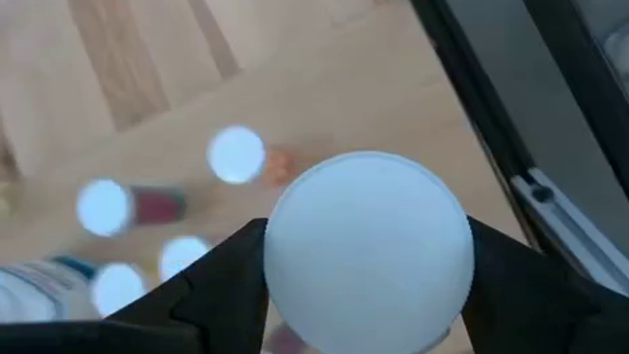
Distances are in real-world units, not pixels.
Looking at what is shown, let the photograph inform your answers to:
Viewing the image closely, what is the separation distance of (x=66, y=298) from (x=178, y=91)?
0.521 ft

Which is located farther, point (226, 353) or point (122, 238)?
point (122, 238)

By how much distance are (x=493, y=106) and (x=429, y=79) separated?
63 millimetres

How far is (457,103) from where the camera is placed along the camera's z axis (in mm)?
238

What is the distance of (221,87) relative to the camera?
0.263m

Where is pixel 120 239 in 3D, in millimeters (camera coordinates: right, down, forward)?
(-118, 38, 266)

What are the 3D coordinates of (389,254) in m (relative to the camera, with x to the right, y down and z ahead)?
(0.015, 0.016, 0.088)

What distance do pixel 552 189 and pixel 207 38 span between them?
0.252 m

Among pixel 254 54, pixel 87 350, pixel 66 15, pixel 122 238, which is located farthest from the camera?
pixel 66 15

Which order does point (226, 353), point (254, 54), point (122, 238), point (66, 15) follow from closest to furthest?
point (226, 353) → point (122, 238) → point (254, 54) → point (66, 15)

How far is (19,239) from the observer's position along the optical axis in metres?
0.279

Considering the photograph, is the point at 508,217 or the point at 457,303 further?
the point at 508,217

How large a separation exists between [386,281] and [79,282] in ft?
0.692

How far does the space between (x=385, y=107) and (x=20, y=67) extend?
0.294 metres

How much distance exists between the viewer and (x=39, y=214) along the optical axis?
27.7cm

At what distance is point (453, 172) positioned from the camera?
23.7cm

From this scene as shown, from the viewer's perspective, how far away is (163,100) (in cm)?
31.7

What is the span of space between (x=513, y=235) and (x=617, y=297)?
174 millimetres

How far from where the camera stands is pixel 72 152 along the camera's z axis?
32.7cm

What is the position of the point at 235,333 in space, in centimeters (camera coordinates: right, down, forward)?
(-1.4, 2.8, 7.7)

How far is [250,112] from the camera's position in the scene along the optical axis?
258 mm

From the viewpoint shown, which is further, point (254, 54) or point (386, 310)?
point (254, 54)

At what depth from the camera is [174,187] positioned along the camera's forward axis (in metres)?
0.263
